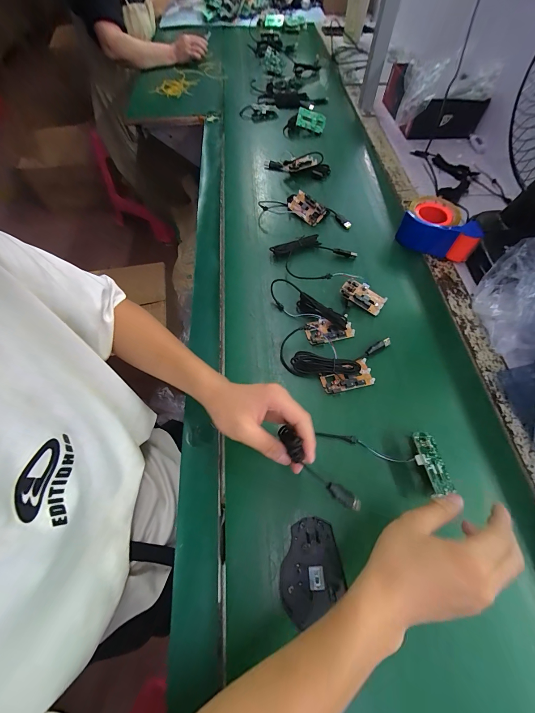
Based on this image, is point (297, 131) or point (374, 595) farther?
point (297, 131)

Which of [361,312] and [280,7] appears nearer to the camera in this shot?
[361,312]

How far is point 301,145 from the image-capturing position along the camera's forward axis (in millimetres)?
861

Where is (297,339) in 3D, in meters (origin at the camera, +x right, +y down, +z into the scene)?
(0.052, -0.030, 0.490)

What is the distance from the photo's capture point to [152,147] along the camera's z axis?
4.790 ft

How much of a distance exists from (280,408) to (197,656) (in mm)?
267

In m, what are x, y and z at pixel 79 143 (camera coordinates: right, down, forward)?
(-1.078, -1.225, 1.633)

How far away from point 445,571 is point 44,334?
0.400 metres

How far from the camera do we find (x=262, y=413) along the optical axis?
0.304m

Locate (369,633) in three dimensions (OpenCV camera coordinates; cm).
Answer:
(8.2, 22.2, 22.8)

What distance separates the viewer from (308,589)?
32.0 centimetres

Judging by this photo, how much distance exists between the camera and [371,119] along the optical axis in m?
0.913

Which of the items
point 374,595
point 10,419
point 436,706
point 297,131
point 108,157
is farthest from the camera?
point 108,157

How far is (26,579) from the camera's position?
8.21 inches

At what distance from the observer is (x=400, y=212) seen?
66.6 cm

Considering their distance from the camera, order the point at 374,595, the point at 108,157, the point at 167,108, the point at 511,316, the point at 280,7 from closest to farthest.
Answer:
1. the point at 374,595
2. the point at 511,316
3. the point at 167,108
4. the point at 108,157
5. the point at 280,7

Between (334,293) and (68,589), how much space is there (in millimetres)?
523

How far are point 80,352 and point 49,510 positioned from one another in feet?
0.494

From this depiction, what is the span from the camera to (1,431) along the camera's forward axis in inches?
8.04

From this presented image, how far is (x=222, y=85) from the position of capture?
42.55 inches

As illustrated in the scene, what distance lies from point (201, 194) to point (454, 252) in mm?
576

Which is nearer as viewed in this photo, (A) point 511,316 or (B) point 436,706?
(B) point 436,706

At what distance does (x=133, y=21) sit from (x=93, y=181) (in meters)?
0.822
